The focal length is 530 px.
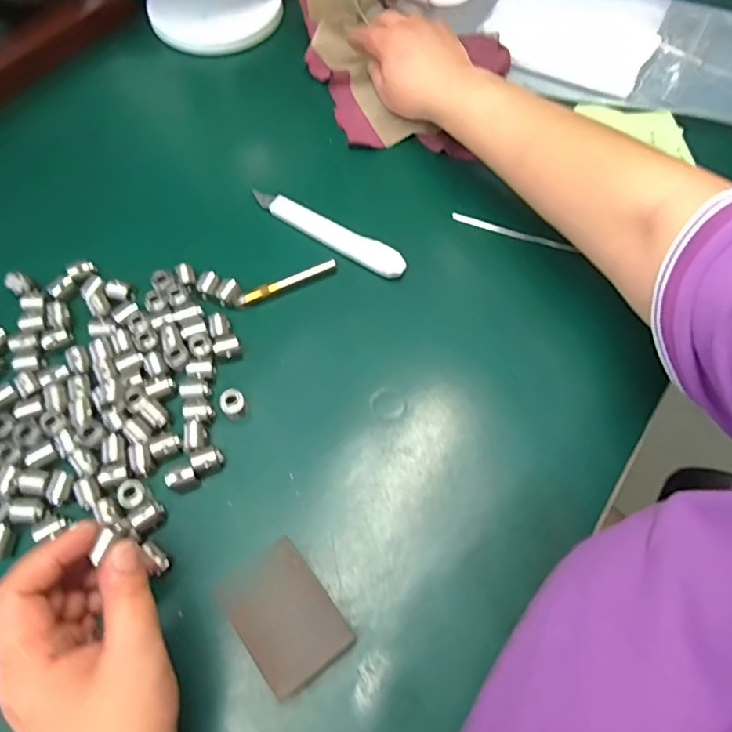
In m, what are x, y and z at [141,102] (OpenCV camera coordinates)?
(-0.225, -0.265, 0.534)

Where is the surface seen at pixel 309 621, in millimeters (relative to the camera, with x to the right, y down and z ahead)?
(-31, 141, 293)

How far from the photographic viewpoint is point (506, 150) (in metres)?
0.39

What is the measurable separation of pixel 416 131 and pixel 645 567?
39.3 cm

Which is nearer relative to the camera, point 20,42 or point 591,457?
point 591,457

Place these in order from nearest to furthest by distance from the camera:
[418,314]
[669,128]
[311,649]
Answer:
1. [311,649]
2. [418,314]
3. [669,128]

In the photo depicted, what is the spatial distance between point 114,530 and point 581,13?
1.990 feet

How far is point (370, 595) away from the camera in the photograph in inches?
12.45

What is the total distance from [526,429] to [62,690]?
291mm

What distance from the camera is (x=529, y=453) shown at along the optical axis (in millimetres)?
356

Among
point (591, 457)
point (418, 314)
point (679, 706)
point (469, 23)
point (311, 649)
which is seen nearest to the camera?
point (679, 706)

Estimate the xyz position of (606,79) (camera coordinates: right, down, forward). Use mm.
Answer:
(232, -276, 512)

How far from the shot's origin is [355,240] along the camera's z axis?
0.42 metres

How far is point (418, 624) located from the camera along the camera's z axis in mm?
308

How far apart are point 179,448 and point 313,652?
14.9cm

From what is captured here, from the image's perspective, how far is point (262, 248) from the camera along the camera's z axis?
45.2cm

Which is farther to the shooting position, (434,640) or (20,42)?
(20,42)

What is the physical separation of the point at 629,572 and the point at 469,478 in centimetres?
10.9

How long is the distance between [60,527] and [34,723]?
12.5 centimetres

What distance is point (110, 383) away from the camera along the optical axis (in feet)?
1.15

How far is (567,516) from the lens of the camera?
33.4 cm

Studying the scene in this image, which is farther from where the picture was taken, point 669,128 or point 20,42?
point 20,42

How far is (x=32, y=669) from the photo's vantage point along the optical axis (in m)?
0.22
